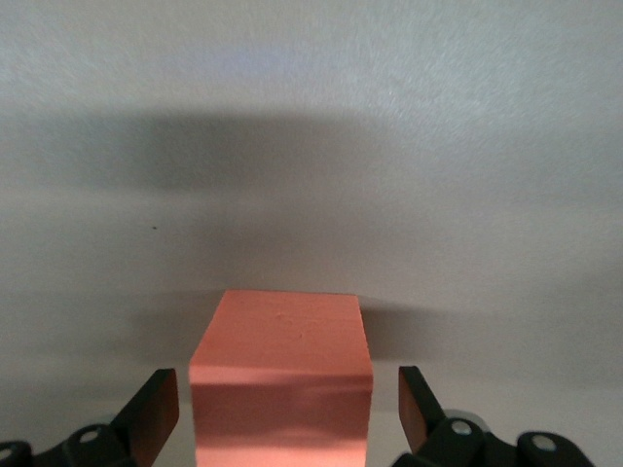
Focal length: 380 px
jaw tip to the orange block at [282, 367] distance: 4 centimeters.
